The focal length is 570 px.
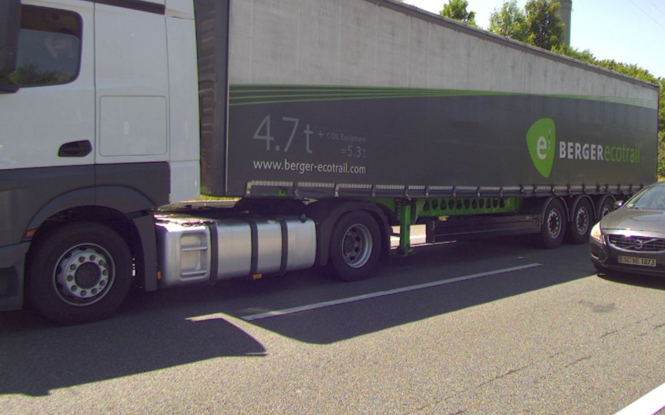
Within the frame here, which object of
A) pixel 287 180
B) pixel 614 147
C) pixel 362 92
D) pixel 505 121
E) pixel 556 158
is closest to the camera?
pixel 287 180

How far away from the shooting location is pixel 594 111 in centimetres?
1285

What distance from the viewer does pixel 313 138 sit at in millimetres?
7250

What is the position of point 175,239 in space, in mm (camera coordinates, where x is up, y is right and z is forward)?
(-328, -1702, 6190)

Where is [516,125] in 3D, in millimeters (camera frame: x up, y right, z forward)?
(1457, 3380, 10555)

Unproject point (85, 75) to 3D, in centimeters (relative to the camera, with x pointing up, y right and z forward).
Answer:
(129, -251, 569)

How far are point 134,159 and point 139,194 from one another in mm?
357

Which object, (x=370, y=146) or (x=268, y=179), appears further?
(x=370, y=146)

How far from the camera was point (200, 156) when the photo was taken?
6.31 meters

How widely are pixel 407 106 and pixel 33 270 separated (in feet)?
17.8

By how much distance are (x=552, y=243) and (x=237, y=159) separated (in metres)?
7.77

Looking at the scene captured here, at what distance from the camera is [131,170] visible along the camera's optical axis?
18.9 ft

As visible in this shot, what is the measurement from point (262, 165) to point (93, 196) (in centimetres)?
199

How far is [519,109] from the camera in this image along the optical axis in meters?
10.7

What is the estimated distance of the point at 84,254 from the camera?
549 cm

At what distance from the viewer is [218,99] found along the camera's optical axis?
665 cm

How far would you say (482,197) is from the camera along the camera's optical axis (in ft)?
36.1

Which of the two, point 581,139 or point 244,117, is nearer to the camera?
point 244,117

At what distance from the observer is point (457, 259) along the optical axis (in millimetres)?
9900

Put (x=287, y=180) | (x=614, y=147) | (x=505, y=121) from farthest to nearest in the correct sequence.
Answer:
(x=614, y=147)
(x=505, y=121)
(x=287, y=180)

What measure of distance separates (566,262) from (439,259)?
2089 mm

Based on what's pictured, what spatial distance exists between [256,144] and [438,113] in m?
3.54

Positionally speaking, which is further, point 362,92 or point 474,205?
point 474,205
